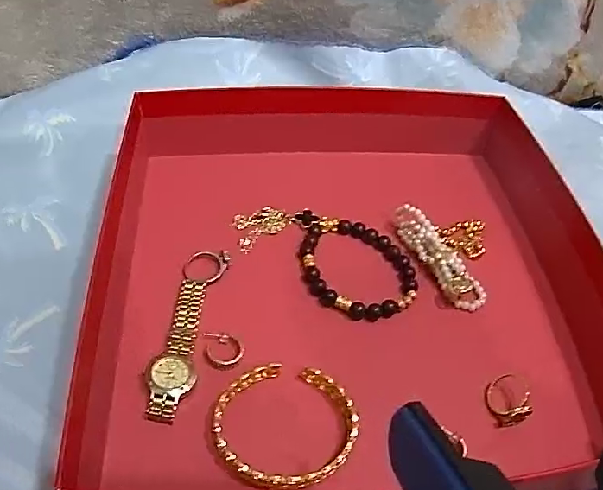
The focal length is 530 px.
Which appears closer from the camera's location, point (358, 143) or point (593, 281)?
point (593, 281)

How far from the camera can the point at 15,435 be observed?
19.3 cm

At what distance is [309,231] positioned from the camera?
0.944 ft

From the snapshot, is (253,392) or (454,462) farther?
(253,392)

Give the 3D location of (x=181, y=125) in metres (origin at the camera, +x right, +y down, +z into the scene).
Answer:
(-0.073, -0.075, 0.320)

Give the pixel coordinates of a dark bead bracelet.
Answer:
(350, 308)

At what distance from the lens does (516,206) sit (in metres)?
0.321

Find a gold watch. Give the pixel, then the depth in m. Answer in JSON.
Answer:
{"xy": [173, 373], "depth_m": 0.216}

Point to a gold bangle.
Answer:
[272,480]

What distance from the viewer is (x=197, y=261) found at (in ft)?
0.894

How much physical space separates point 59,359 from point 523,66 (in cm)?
43.2

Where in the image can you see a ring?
(507, 401)

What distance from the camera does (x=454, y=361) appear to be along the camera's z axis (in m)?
0.244

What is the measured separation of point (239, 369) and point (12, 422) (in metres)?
0.105

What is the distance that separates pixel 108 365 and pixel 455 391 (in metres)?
0.156

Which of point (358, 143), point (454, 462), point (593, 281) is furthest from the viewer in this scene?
point (358, 143)

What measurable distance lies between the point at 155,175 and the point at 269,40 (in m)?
0.158

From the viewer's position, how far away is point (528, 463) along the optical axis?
210 millimetres

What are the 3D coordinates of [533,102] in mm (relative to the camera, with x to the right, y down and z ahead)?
(195, -115, 398)

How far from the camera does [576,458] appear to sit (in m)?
0.212

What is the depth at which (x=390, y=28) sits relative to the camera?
1.313 feet

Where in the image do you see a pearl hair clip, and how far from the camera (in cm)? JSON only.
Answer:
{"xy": [436, 257], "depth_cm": 27.4}

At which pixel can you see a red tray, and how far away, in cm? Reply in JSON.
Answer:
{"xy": [99, 304], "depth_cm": 20.1}
